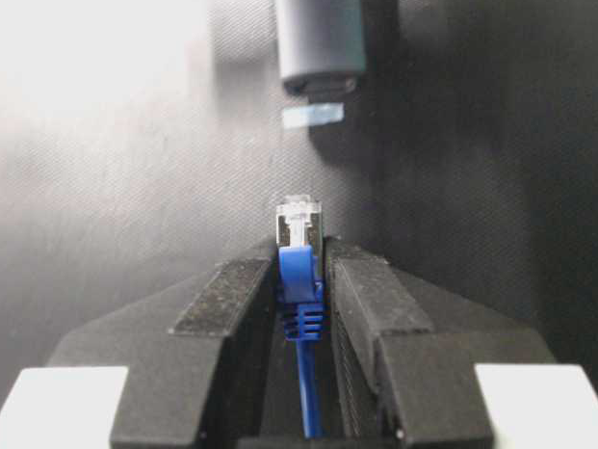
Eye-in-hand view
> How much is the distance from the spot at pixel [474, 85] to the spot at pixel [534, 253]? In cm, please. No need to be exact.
I get 5 centimetres.
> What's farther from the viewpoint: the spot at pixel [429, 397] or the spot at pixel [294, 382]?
The spot at pixel [294, 382].
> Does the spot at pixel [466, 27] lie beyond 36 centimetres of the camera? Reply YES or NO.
NO
